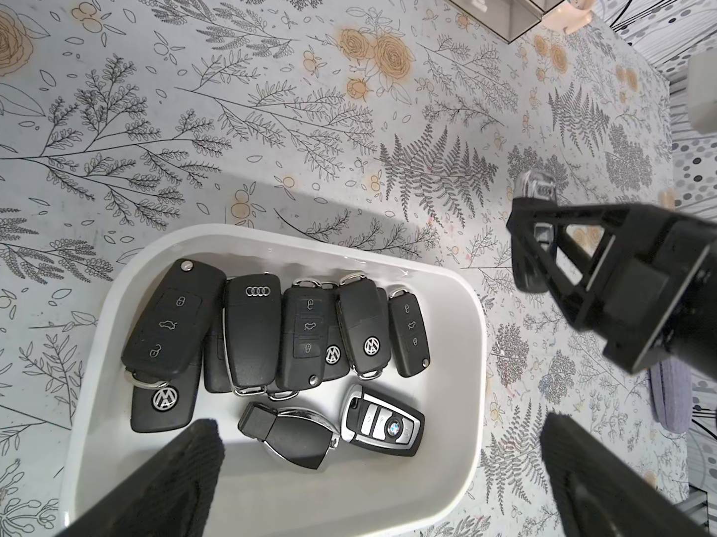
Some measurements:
1. How far in front of the tool tip does the storage box at pixel (450, 406) sit along the gripper's axis, ignoring sideways offset? Roughly is fine. Say it as you would aloud.
Thirteen centimetres.
2. Should the end effector go left or right so it's aligned with the storage box at pixel (450, 406)?
Right.
